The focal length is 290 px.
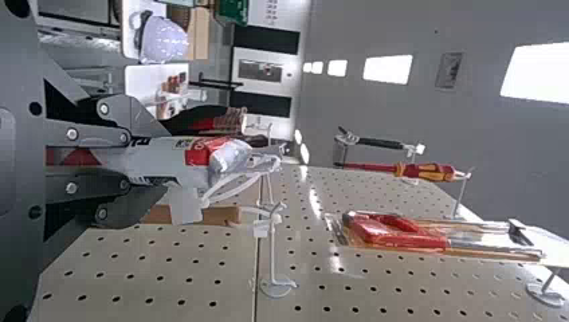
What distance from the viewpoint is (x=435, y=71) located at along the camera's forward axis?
2.191m

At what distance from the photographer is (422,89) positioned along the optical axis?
2.367 metres

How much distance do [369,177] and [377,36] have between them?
3203 mm

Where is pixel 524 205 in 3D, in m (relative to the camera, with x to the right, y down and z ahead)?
(1.118, 0.221, 1.375)

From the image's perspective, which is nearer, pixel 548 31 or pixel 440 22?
pixel 548 31

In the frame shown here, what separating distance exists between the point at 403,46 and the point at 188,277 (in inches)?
117.53

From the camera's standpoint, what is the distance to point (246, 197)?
1.600ft

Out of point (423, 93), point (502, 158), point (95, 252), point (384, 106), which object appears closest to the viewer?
point (95, 252)

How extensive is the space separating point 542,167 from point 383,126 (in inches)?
71.04

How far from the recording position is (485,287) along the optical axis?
338mm

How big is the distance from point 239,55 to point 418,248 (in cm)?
883.2

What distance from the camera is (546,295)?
1.099 ft

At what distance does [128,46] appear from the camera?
1.445m

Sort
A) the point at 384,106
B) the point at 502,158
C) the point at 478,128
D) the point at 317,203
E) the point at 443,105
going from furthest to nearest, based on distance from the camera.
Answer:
the point at 384,106, the point at 443,105, the point at 478,128, the point at 502,158, the point at 317,203

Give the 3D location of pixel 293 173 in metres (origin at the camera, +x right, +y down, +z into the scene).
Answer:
(0.009, 0.030, 0.618)

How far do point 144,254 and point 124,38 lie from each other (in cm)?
144.3

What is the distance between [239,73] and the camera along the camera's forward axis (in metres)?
8.435

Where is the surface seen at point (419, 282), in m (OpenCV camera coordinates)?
(0.151, 0.142, 0.335)

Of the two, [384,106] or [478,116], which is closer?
[478,116]

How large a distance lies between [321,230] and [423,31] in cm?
256.5

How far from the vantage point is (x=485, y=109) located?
166.7 cm

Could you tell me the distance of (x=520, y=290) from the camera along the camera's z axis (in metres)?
0.342

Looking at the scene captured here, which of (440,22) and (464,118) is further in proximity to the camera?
(440,22)
